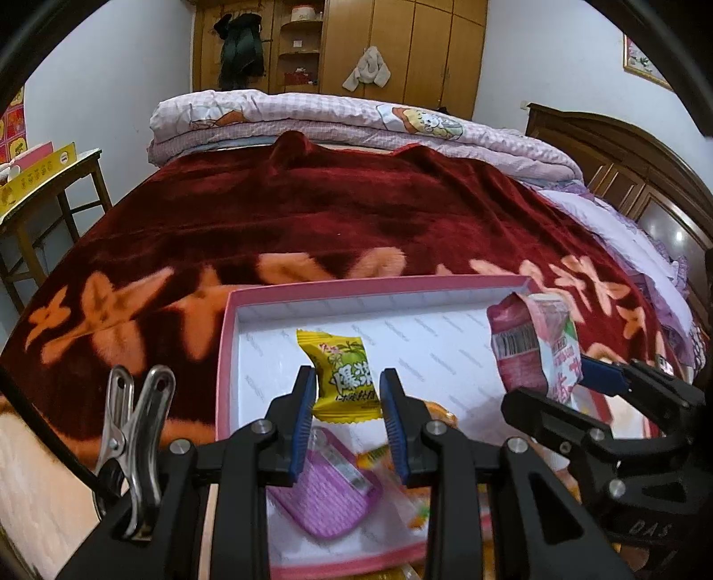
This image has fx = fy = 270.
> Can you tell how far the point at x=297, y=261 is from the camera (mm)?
248 millimetres.
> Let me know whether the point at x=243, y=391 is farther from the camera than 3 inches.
Yes.
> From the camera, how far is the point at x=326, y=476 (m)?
0.117 metres.
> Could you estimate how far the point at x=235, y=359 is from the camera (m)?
0.166 metres.
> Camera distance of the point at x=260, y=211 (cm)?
34.5 centimetres.
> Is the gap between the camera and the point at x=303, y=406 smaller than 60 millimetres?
No.
